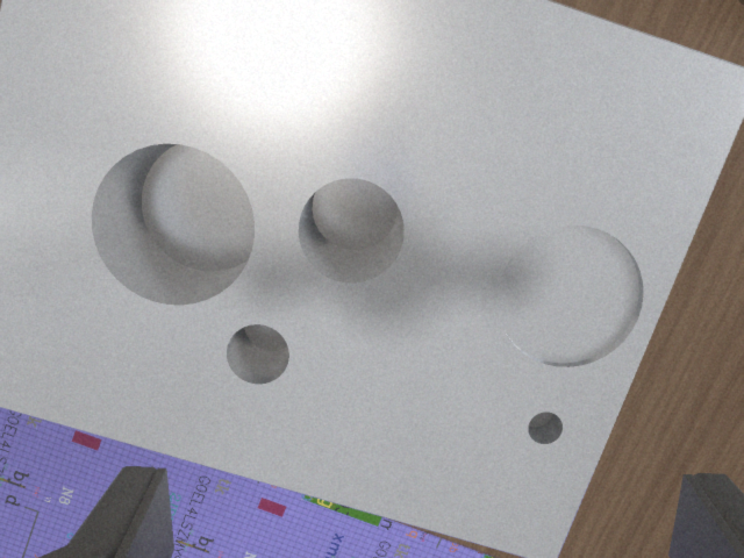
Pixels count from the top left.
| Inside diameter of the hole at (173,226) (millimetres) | 46 |
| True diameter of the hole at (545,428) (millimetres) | 11 |
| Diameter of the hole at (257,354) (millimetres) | 19 |
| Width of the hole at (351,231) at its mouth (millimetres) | 30 |
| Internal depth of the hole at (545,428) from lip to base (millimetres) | 13 |
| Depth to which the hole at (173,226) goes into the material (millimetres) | 46 |
